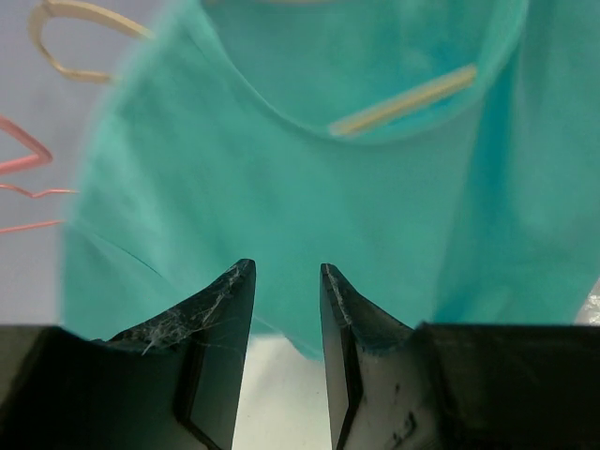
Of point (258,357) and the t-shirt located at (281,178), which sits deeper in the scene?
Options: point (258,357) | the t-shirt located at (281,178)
point (258,357)
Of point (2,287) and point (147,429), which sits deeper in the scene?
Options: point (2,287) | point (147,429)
point (2,287)
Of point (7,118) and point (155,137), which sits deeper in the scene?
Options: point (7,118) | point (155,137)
point (7,118)
